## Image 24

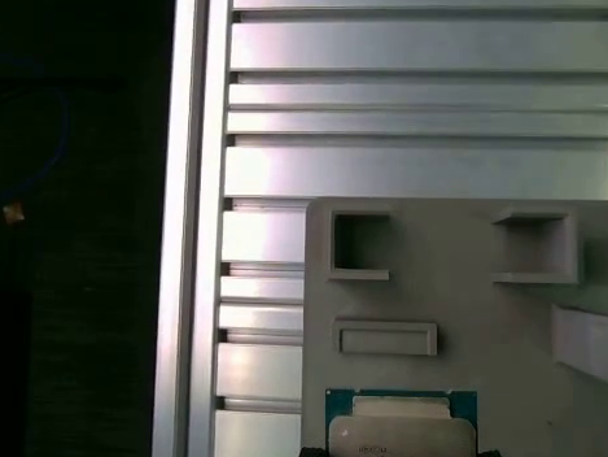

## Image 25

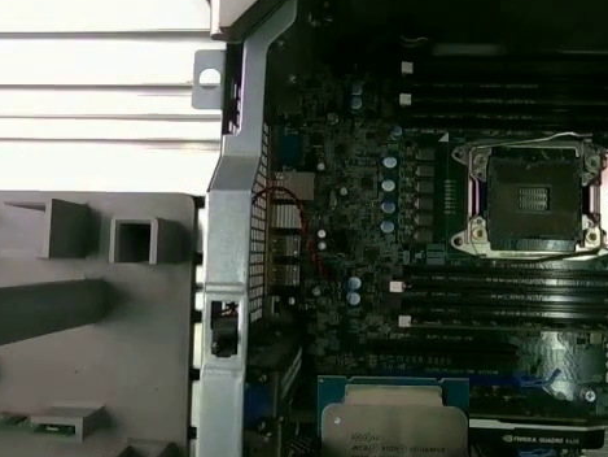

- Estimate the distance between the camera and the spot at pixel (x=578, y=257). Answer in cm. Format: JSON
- {"answer_cm": 30.9}
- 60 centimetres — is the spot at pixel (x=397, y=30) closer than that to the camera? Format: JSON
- {"answer": true}
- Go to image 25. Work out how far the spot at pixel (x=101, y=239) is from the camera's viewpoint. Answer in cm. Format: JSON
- {"answer_cm": 35.9}
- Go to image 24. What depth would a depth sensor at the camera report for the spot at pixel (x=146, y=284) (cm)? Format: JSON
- {"answer_cm": 110.9}
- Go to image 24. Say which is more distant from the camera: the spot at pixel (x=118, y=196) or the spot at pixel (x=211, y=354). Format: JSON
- {"answer": "spot at pixel (x=118, y=196)"}
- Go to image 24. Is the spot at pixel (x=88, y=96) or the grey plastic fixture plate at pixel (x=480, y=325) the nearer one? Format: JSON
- {"answer": "grey plastic fixture plate at pixel (x=480, y=325)"}
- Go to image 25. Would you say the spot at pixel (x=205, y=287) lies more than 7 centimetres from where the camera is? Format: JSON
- {"answer": true}
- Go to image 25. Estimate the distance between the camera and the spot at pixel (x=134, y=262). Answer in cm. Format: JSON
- {"answer_cm": 33.5}
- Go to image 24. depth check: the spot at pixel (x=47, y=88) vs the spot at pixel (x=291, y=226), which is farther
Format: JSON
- {"answer": "spot at pixel (x=47, y=88)"}
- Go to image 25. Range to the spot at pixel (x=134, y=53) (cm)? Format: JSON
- {"answer_cm": 36.9}
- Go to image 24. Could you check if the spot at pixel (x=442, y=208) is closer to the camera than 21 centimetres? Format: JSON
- {"answer": false}
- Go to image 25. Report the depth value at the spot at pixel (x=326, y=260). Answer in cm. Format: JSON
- {"answer_cm": 32.7}
